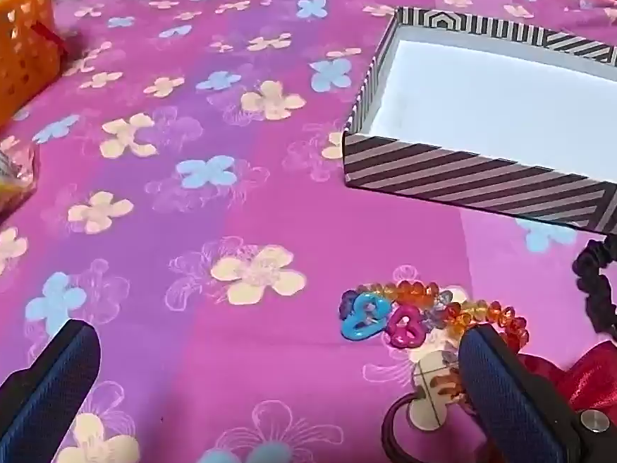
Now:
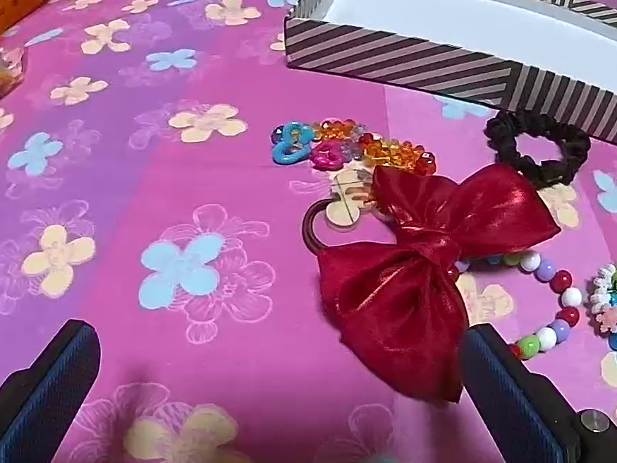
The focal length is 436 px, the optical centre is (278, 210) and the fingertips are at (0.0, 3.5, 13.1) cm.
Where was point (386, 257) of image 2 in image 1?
out of view
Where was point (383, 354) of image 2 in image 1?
out of view
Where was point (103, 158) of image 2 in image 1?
[136, 324]
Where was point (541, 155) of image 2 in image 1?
out of view
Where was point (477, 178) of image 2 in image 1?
[581, 370]
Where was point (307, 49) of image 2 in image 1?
[370, 168]
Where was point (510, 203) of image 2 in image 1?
[613, 398]
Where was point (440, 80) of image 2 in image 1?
[524, 204]
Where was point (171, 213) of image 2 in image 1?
[225, 411]
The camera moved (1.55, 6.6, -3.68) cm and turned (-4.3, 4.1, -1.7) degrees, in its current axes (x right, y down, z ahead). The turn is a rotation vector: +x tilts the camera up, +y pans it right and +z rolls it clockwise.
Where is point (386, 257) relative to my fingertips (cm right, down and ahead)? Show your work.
Match in image 1: out of view, so can't triangulate
Depth ≈ 15.3 cm
Right of the camera = (x − centre x) × depth ÷ focal length = (386 − 278) × 15.3 ÷ 436 = 3.8 cm
Down from the camera = (y − centre y) × depth ÷ focal length = (257 − 210) × 15.3 ÷ 436 = 1.6 cm
From the fingertips = (right, down, depth) − fingertips = (3.8, 1.6, 15.3) − (0.0, 3.5, 13.1) = (3.8, -1.9, 2.2) cm
Between the fingers? no
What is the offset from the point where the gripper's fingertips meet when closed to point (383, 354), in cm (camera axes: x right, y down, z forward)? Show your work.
Match in image 1: out of view, so can't triangulate
Depth ≈ 14.0 cm
Right of the camera ≈ 3.6 cm
Down from the camera ≈ 4.9 cm
From the fingertips = (right, down, depth) − fingertips = (3.6, 4.9, 14.0) − (0.0, 3.5, 13.1) = (3.6, 1.4, 0.9) cm
Between the fingers? maybe
